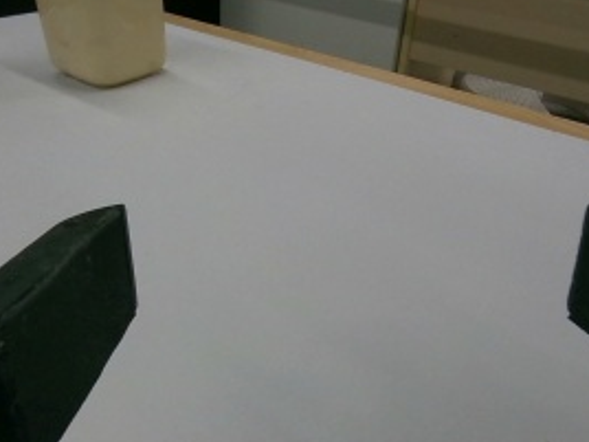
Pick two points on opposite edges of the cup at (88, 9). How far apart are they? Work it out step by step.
True span ≈ 9.8 cm
Endpoints: (40, 14), (160, 3)
Span in the image = √((160 - 40)² + (14 - 3)²) = 121 px
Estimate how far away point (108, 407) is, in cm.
16.5
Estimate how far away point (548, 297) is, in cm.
22.5
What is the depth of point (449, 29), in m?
1.433
